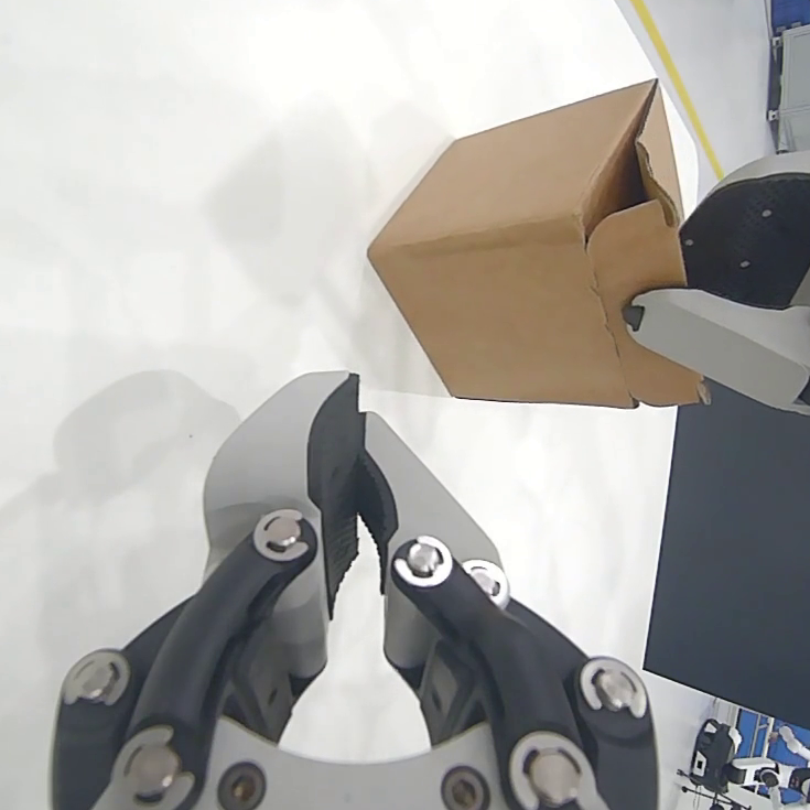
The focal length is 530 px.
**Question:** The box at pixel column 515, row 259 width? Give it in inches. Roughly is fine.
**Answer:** 4 inches.

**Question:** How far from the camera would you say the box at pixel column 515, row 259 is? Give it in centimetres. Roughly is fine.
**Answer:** 16 centimetres.

